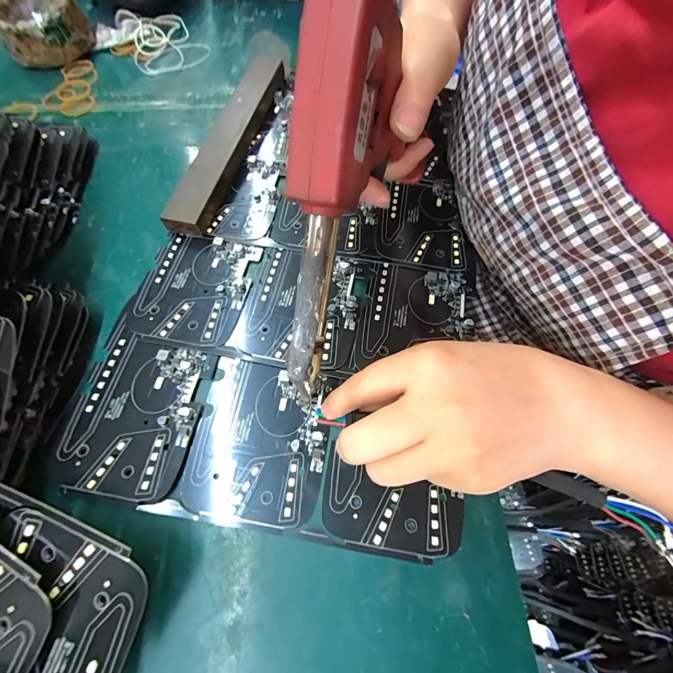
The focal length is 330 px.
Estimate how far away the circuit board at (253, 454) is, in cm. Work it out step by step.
Edge pixels: (275, 367), (224, 525)
True size ≈ 9.9 cm
Apparent size = √((275 − 224)² + (525 − 367)²) = 166 px
Depth = focal length × true size ÷ apparent size = 330 × 9.9 ÷ 166 = 19.7 cm
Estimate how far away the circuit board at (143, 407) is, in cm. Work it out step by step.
Edge pixels: (156, 343), (104, 497)
True size ≈ 9.8 cm
Apparent size = √((156 − 104)² + (497 − 343)²) = 163 px
Depth = focal length × true size ÷ apparent size = 330 × 9.8 ÷ 163 = 19.8 cm
